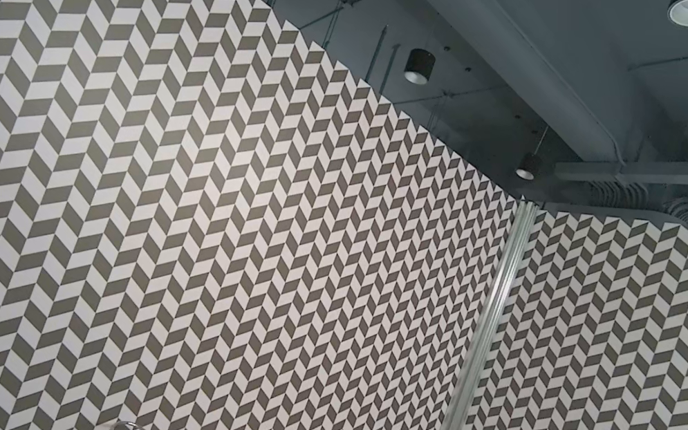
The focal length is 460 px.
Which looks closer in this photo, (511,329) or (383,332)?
(383,332)

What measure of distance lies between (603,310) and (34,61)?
90.0cm

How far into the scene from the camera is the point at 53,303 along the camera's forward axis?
525mm

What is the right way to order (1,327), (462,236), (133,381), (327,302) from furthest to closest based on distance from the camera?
(462,236)
(327,302)
(133,381)
(1,327)

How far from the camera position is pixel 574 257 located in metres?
0.886

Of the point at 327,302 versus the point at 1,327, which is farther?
the point at 327,302

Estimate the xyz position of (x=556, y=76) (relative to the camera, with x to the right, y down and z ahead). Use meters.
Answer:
(0.959, -0.585, 2.269)

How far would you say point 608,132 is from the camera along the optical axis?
247.7 centimetres

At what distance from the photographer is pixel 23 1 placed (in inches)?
19.02

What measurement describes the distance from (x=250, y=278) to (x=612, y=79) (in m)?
2.395

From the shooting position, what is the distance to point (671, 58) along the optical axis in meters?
2.329

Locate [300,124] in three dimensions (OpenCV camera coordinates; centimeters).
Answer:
(-6.4, -12.0, 68.2)

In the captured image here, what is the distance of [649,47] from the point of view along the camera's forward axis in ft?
7.635

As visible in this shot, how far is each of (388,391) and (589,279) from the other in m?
0.401

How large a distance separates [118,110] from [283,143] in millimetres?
222

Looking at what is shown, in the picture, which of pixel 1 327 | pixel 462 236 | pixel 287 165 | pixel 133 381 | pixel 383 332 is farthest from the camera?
pixel 462 236

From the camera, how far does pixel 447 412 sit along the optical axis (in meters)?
0.916

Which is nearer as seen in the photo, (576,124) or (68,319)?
(68,319)

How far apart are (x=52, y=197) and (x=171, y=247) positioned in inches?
5.94

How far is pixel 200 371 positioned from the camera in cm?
63.5

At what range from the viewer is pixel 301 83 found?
67.7cm

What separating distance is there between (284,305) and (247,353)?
88 mm

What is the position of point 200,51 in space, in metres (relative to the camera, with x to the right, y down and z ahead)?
(-0.182, -0.192, 0.591)
